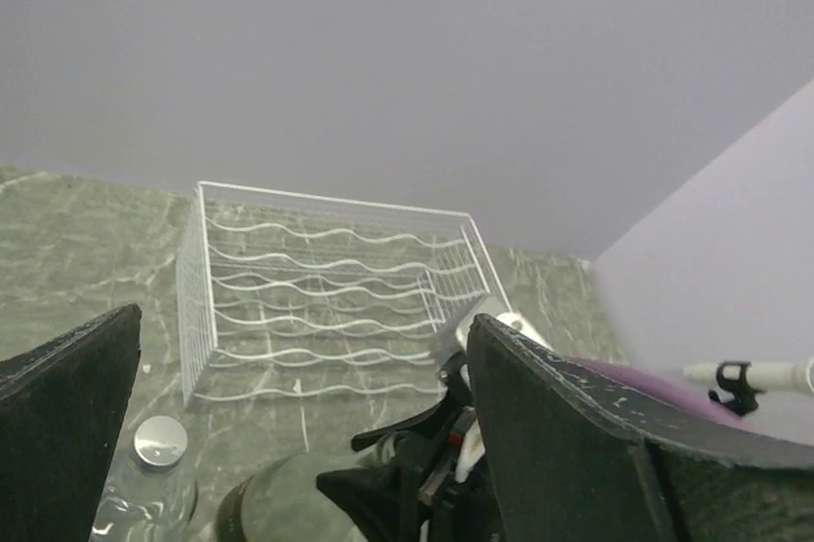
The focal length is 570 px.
fingertips to the silver lid at [158, 432] - 24.1 centimetres.
